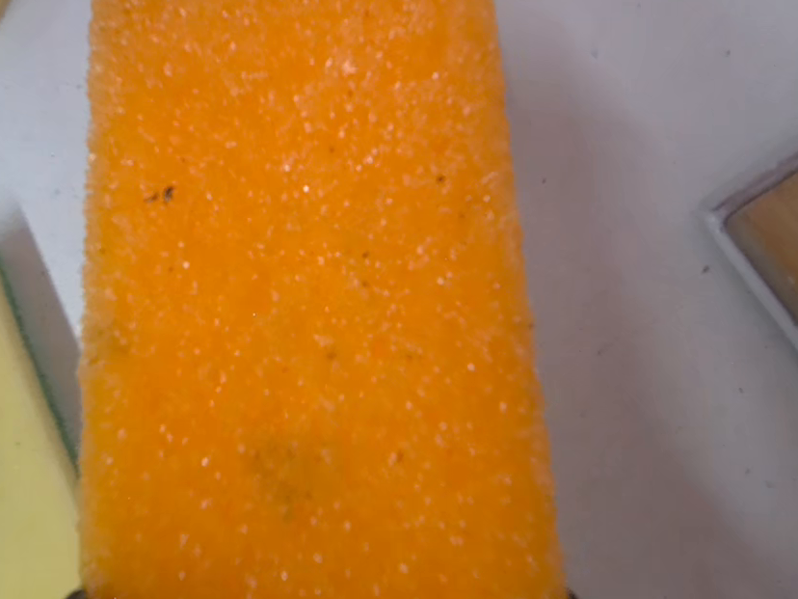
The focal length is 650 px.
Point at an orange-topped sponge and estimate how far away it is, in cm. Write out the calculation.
Location: (298, 280)
Endpoints: (80, 371), (536, 371)
Apparent span = 536 − 80 = 456 px
Physical span ≈ 7.1 cm
Depth = focal length × physical span ÷ apparent span = 650 × 7.1 ÷ 456 = 10.1 cm
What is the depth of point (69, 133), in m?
0.216
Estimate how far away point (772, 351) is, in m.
0.178
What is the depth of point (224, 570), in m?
0.093
